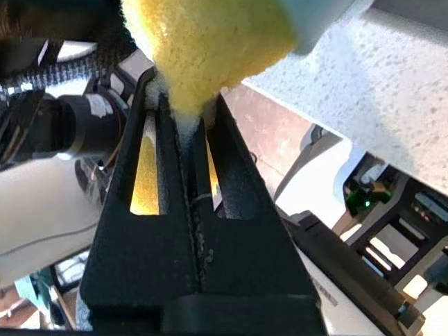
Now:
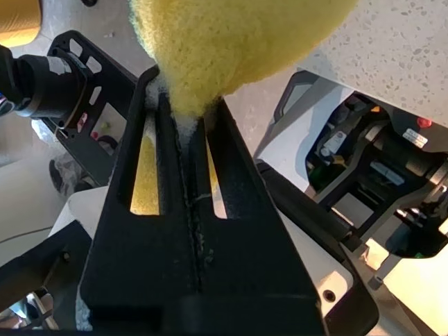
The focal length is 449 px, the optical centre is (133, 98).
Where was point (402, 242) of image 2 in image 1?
[443, 276]
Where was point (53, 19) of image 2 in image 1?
hidden
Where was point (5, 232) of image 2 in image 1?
[31, 234]
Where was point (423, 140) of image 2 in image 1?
out of view
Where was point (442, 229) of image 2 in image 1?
out of view
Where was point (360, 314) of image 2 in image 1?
out of view
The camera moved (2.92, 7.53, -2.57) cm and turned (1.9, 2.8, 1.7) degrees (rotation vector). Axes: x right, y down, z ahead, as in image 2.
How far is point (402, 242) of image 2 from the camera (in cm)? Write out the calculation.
Match in image 1: (443, 276)
Lens distortion: too large to triangulate
Estimated depth ~ 104.5 cm
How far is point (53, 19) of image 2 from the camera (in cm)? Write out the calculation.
Match in image 1: hidden, so can't triangulate
Estimated depth ~ 239.4 cm
